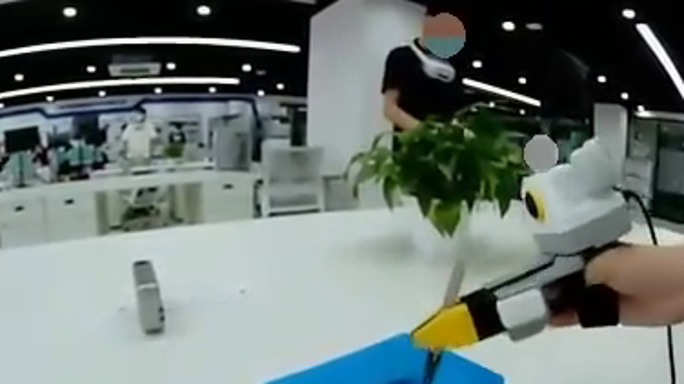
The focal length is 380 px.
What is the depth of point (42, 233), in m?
1.95
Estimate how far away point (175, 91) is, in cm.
489.3
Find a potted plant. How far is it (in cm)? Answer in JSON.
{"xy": [457, 162], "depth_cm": 70.7}
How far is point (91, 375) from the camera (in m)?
0.33
